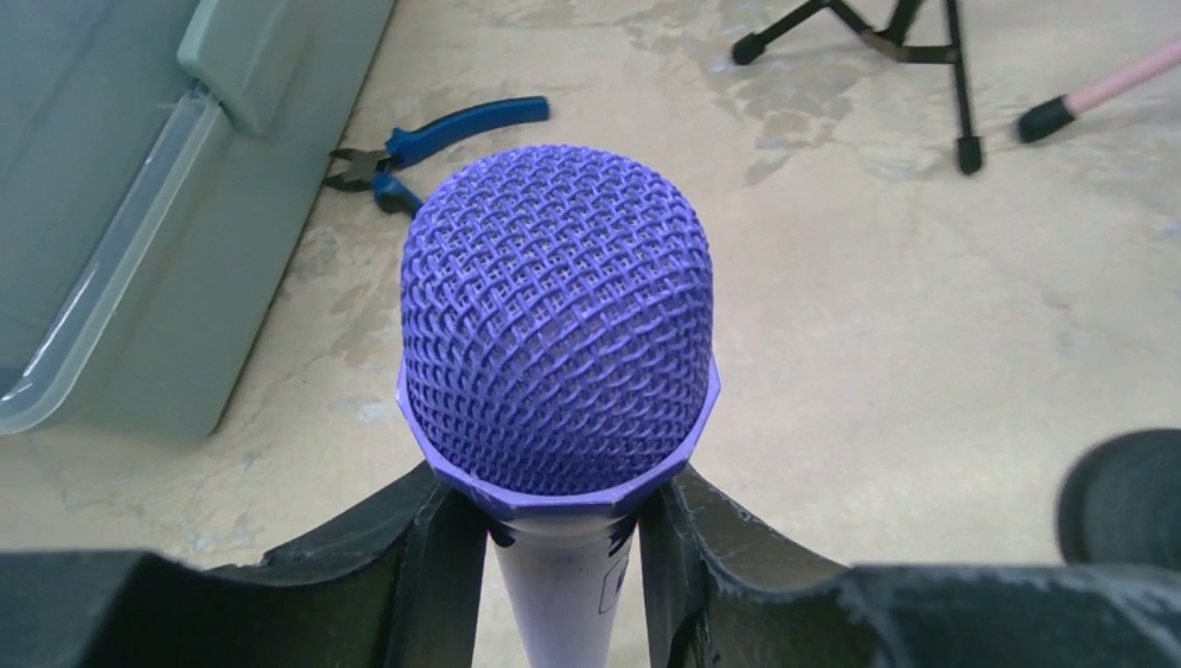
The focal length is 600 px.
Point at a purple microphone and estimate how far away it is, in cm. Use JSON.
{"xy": [559, 375], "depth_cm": 7.7}
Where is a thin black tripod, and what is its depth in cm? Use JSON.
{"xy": [887, 41], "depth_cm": 36.8}
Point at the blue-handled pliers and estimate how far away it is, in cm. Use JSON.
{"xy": [411, 145], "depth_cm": 38.9}
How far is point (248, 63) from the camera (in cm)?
30.0
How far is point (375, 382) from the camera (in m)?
0.35
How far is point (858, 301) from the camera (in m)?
0.34
